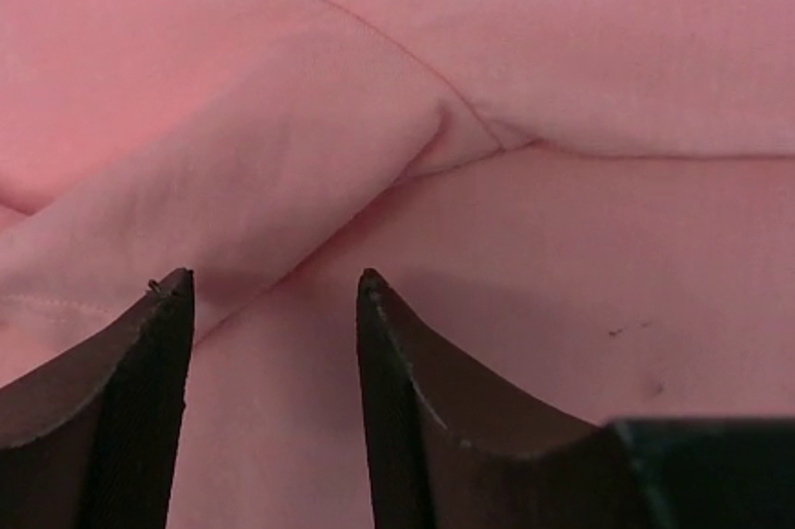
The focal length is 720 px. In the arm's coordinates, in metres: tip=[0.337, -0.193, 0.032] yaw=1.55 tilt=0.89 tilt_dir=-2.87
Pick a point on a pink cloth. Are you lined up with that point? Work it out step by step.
Pink cloth: at (513, 35)
Going straight down, the gripper lands at: (300, 311)
Gap right in the image ~ 0.048 m
Gap up in the image ~ 0.059 m
Image right, in the arm's axes = (cos(yaw), sin(yaw)) = (cos(1.55), sin(1.55)) = (0.021, 1.000)
Image up, in the arm's axes = (-sin(yaw), cos(yaw)) = (-1.000, 0.021)
Move = gap right * image right + gap up * image up = 0.048 * (0.021, 1.000) + 0.059 * (-1.000, 0.021) = (-0.058, 0.049) m
New position = tip + move = (0.337, -0.193) + (-0.058, 0.049) = (0.279, -0.144) m
Length of the move = sqrt((-0.058)**2 + 0.049**2) = 0.076 m
Lined up (within 0.02 m)? 0.076 >= 0.02, so no
